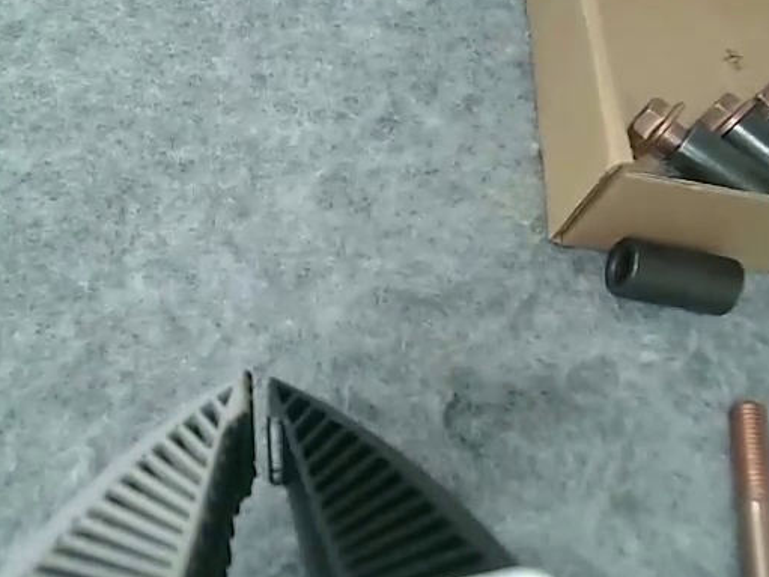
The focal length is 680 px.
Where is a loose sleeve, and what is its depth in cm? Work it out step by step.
Position in the image: (671, 276)
Edge pixels: (668, 306), (679, 246)
Size in pixels = sqrt((679 - 668)^2 + (306 - 246)^2) = 61 px
Physical size ≈ 1.7 cm
Depth = focal length * physical size / size in pixels = 680 * 1.7 / 61 = 19.0 cm
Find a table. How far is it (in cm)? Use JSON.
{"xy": [79, 122], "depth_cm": 20.6}
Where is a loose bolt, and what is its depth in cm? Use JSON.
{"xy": [756, 515], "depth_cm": 16.8}
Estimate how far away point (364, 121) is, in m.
0.22
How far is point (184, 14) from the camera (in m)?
0.23
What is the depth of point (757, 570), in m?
0.16
